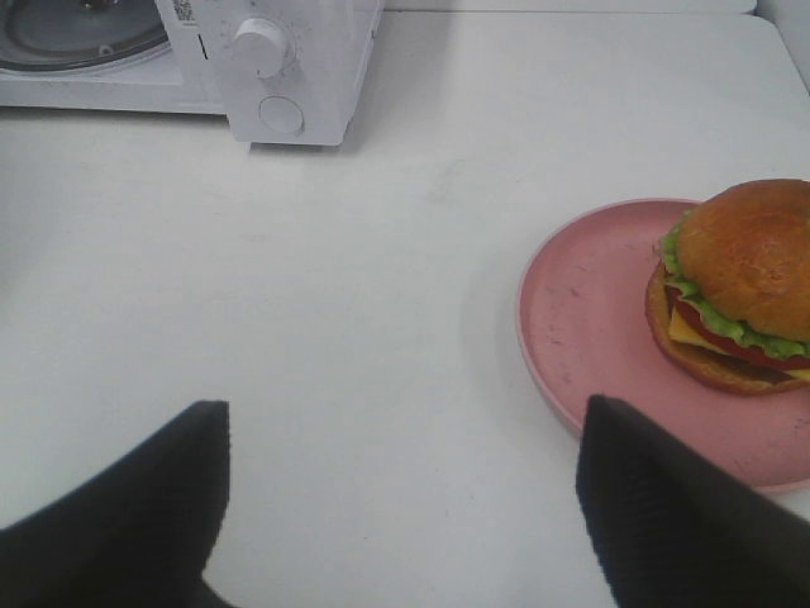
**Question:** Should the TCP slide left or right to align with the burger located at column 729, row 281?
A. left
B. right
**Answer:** B. right

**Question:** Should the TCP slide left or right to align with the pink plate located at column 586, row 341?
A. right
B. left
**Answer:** A. right

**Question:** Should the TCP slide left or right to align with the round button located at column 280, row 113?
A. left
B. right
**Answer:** A. left

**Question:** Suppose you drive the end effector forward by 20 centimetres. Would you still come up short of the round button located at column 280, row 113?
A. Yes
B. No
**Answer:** A. Yes

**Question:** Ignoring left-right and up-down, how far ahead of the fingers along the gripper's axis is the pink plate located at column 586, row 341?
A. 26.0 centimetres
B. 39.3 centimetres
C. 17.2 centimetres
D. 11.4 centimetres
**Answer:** A. 26.0 centimetres

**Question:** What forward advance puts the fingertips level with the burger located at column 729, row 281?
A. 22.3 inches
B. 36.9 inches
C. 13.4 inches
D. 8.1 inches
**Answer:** D. 8.1 inches

